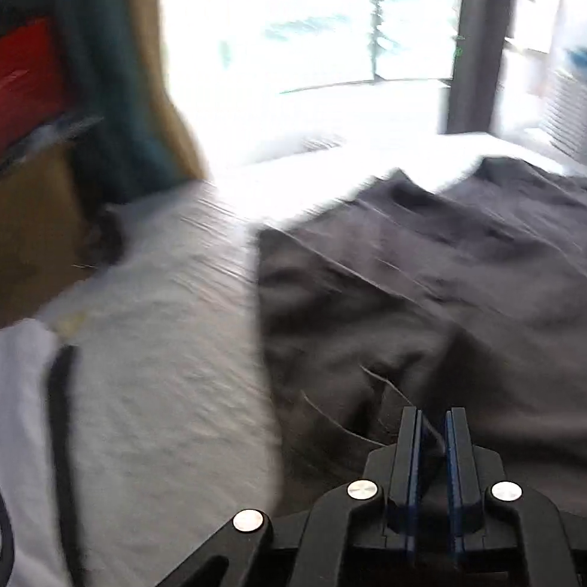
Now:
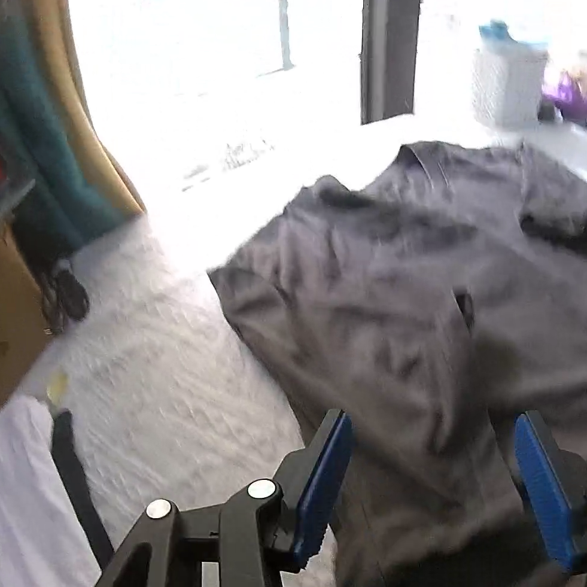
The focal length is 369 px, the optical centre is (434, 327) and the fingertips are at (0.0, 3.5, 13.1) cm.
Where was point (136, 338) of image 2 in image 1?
[166, 293]
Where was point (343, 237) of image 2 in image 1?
[404, 233]
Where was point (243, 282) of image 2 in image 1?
[289, 258]
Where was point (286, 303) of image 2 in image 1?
[329, 287]
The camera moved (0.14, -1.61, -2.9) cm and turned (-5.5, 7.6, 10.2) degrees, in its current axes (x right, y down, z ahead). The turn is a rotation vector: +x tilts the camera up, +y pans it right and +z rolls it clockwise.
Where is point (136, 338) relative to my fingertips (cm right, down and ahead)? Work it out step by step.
Same point in image 1: (166, 293)
Lens distortion: too large to triangulate
Depth by eye ≈ 22.8 cm
Right of the camera ≈ -24.4 cm
Down from the camera ≈ 0.9 cm
From the fingertips = (right, down, depth) - fingertips = (-24.4, 0.9, 22.8) - (0.0, 3.5, 13.1) = (-24.4, -2.6, 9.7) cm
If I closed now, would that point be between the fingertips? no
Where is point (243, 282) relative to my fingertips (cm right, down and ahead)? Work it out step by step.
Same point in image 1: (289, 258)
Lens distortion: too large to triangulate
Depth by eye ≈ 25.9 cm
Right of the camera ≈ -15.0 cm
Down from the camera ≈ -3.5 cm
From the fingertips = (right, down, depth) - fingertips = (-15.0, -3.5, 25.9) - (0.0, 3.5, 13.1) = (-15.0, -7.0, 12.8) cm
If I closed now, would that point be between the fingertips? no
